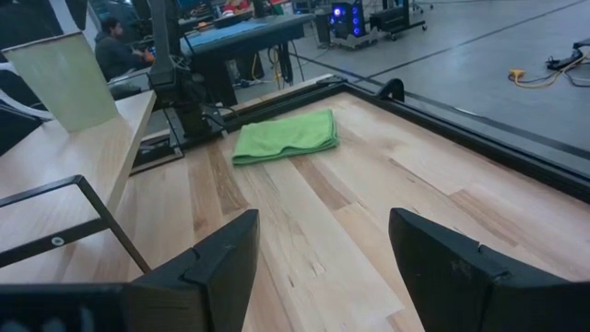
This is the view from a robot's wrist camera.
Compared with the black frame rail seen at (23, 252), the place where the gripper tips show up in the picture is higher.
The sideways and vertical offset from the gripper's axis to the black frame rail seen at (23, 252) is 20.3 centimetres to the left and 7.4 centimetres down.
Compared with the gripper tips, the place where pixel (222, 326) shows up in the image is lower.
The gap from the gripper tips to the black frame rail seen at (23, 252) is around 23.0 centimetres.
